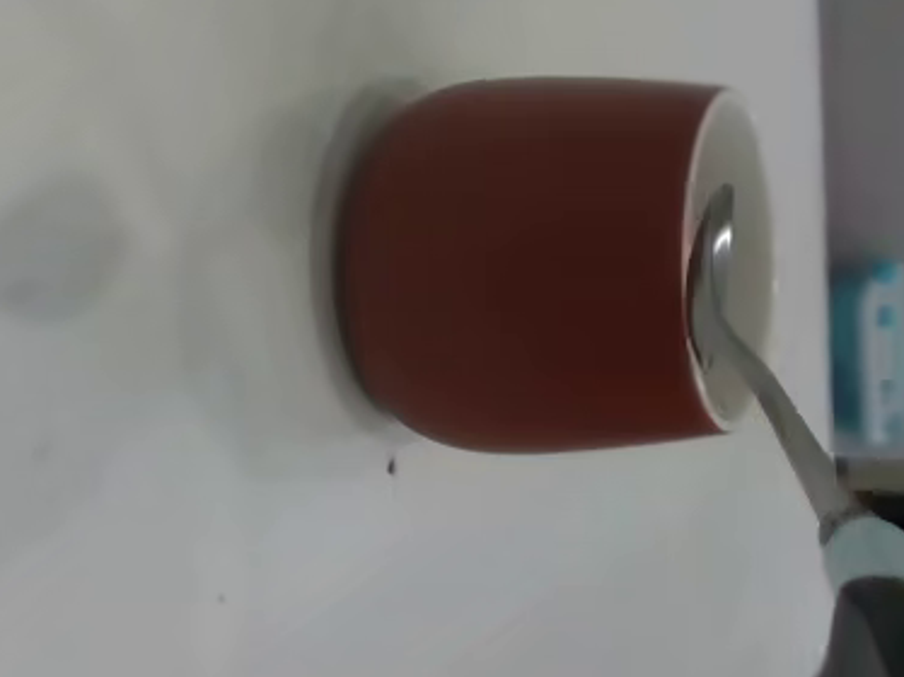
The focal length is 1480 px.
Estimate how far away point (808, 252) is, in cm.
79.9
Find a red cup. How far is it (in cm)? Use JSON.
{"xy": [518, 267], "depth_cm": 32.4}
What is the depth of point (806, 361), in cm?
80.2
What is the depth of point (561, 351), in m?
0.325
